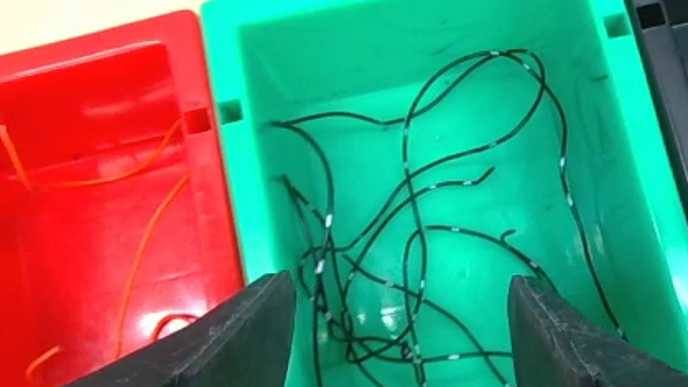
Operator: How far should I advance the hand so its fingertips are level with the green plastic bin @ 351,41 (centimeters)?
Robot: 9.1 cm.
Operator: How far should I advance the hand so its fingertips are level with the red plastic bin @ 45,264 (centimeters)?
Robot: 6.3 cm.
Operator: Lateral offset direction of the red plastic bin @ 45,264 relative to the TCP: left or right?
Robot: Left.
Operator: Is the green plastic bin @ 351,41 to your left, gripper-wise?
Robot: Yes.
